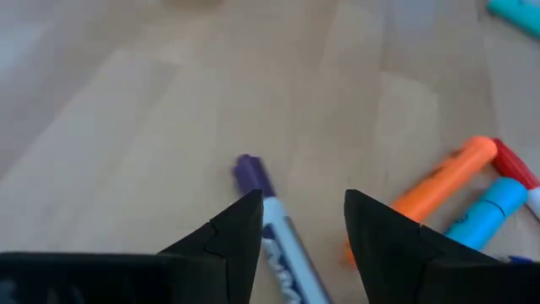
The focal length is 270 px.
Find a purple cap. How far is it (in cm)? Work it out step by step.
Position in the image: (250, 174)
Edges: (237, 183), (266, 172)
Apparent size = sqrt((266 - 237)^2 + (183 - 172)^2) = 31 px
Physical size: about 1.7 cm
Distance = focal length * physical size / apparent size = 270 * 1.7 / 31 = 14.8 cm
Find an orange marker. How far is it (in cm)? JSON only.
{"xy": [452, 173], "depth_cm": 15.9}
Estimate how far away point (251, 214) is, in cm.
8.1
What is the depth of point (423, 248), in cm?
6.0
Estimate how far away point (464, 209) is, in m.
0.165
